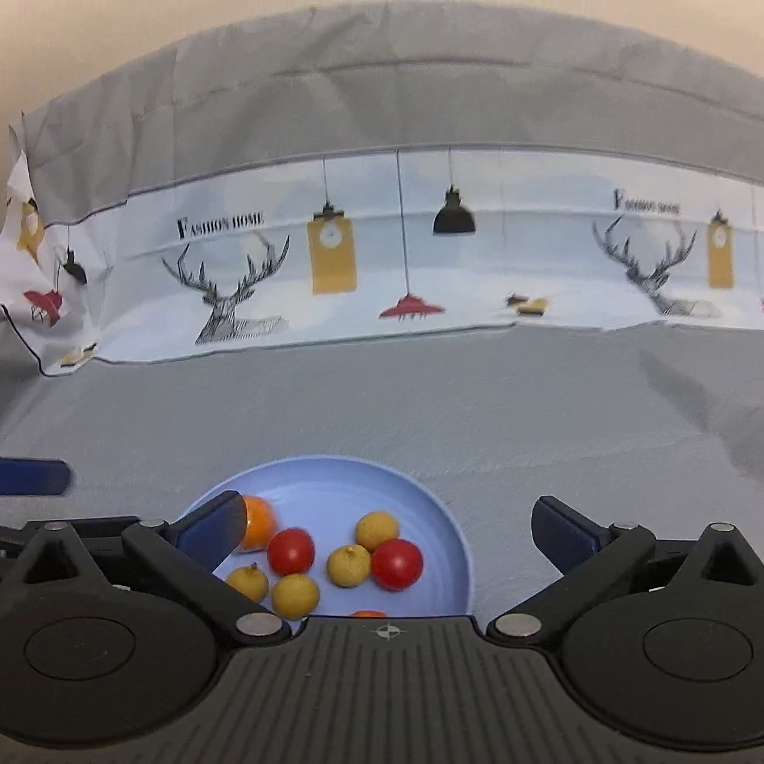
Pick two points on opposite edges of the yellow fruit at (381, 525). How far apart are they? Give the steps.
Actual size ≈ 2.9 cm
Edge pixels: (356, 540), (395, 518)
Size in the image = √((395 - 356)² + (540 - 518)²) = 45 px
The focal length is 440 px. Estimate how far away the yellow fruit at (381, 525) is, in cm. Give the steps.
Depth = focal length · actual size / size in the image = 440 · 2.9 / 45 = 28.4 cm
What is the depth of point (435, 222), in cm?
56.9
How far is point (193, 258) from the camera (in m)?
0.584
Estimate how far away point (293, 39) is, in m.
0.458
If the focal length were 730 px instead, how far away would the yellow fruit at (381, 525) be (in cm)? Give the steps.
Depth = focal length · actual size / size in the image = 730 · 2.9 / 45 = 47.0 cm
